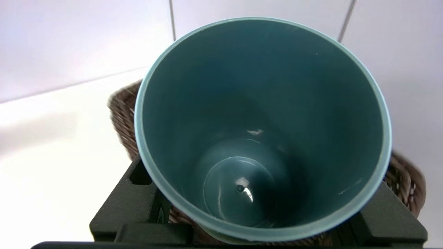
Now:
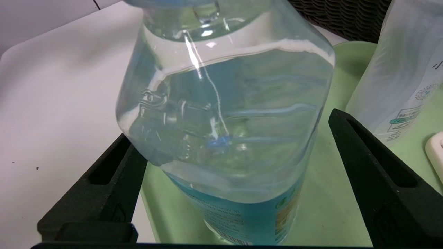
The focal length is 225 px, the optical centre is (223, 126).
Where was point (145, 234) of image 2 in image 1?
out of view
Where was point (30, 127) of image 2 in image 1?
out of view
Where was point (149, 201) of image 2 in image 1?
out of view
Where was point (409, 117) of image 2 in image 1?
out of view
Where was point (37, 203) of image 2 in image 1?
out of view
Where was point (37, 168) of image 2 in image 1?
out of view
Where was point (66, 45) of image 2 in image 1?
out of view
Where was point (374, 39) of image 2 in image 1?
out of view
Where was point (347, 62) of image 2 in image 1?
out of view
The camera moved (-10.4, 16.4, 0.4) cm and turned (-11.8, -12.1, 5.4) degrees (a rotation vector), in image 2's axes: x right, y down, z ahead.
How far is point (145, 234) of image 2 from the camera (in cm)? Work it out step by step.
Match in image 1: out of view, so can't triangulate
Depth by eye ≈ 17.0 cm
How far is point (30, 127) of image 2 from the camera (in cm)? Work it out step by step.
Match in image 1: out of view, so can't triangulate
Depth by eye ≈ 27.8 cm
